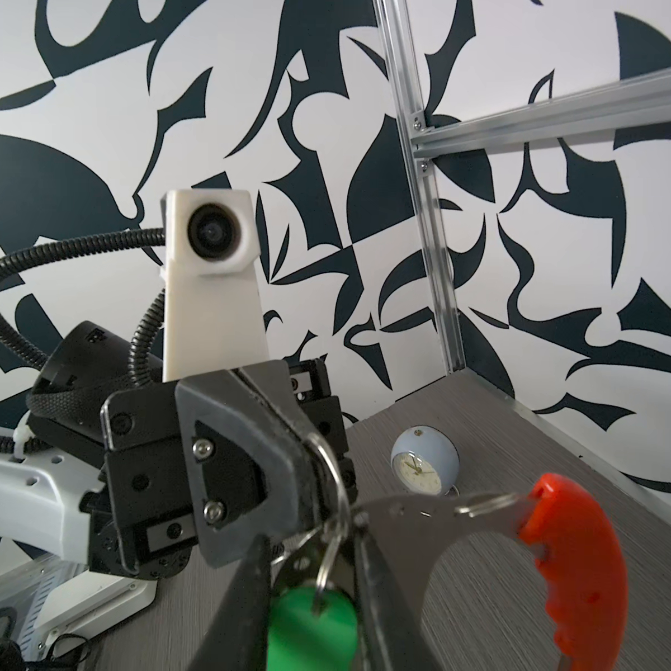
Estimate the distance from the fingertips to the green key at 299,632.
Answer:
15 millimetres.
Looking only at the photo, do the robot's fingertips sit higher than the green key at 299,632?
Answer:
Yes.
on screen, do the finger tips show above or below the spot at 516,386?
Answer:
Below.
